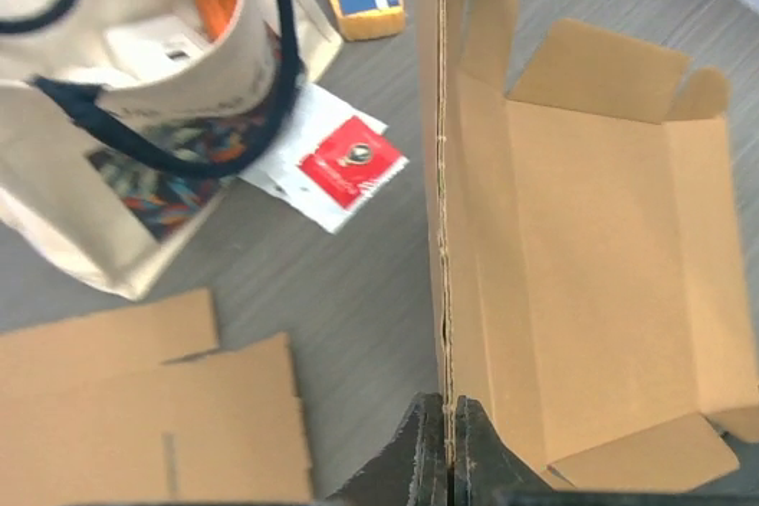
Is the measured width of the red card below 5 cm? no
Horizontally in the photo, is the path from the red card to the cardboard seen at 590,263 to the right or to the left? right
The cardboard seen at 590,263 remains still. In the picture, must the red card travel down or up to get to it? down
